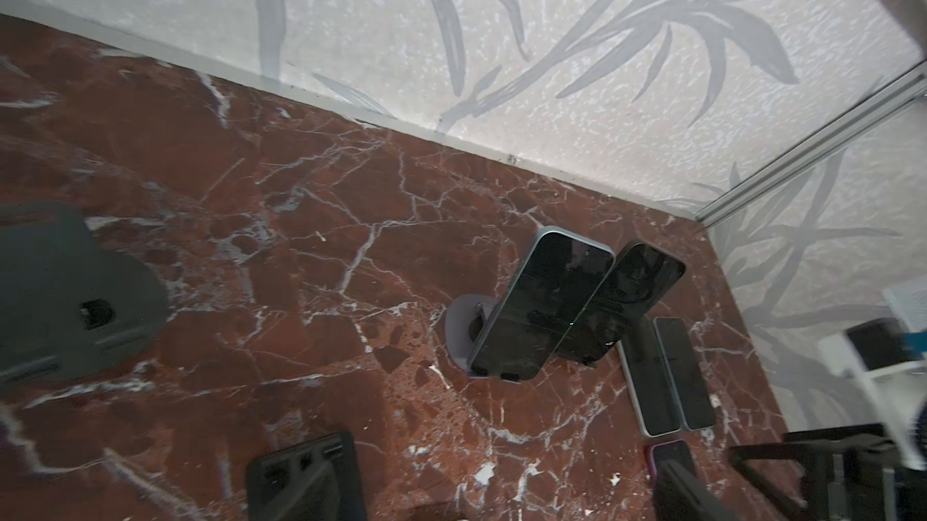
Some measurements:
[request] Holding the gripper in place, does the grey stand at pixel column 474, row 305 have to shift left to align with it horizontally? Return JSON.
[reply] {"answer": false}
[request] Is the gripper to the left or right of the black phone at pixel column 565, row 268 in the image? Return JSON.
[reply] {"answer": "left"}
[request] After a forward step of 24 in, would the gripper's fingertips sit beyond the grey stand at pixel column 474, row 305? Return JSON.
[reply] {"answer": true}
